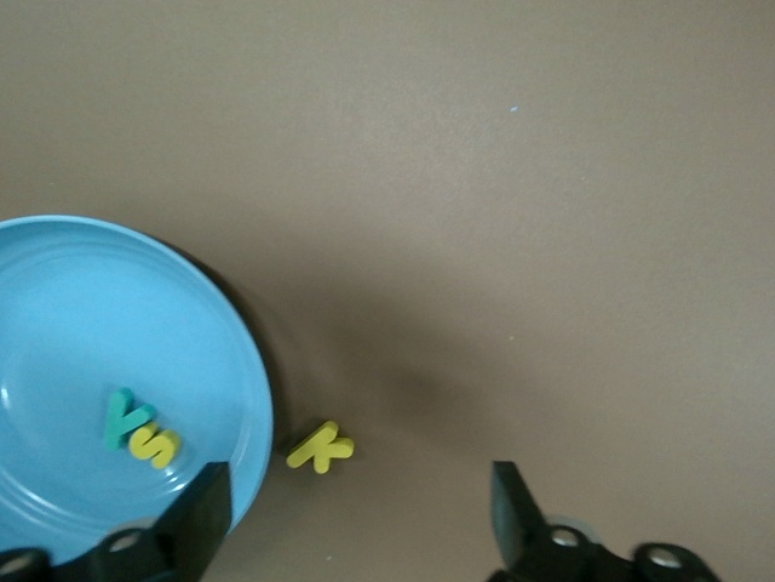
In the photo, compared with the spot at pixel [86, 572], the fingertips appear higher.
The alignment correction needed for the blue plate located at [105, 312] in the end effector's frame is 144 millimetres left and 46 millimetres up.
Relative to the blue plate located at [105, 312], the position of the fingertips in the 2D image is lower.
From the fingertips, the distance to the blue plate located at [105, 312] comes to 177 millimetres.
